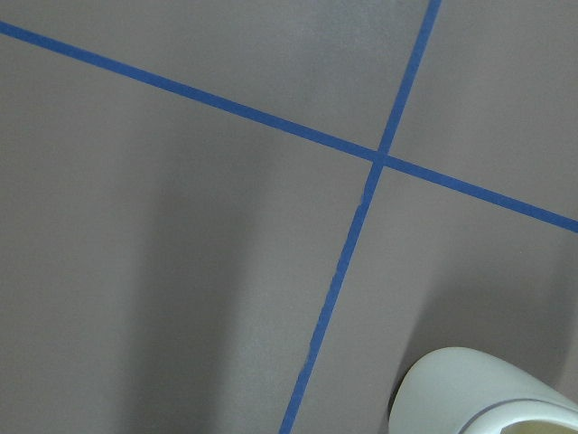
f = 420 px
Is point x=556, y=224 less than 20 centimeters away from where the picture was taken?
No
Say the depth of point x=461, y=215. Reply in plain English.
Around 37.8 centimeters.
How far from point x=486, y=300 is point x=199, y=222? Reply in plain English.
27.0 centimeters or so.
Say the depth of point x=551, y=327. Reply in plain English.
The depth is 38.1 centimeters.
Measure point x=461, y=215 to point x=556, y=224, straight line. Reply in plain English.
It's about 8.8 centimeters.
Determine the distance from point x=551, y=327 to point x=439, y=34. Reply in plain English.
Looks like 28.5 centimeters.
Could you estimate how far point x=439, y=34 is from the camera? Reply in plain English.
37.4 centimeters from the camera.
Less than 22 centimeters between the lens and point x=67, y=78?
No
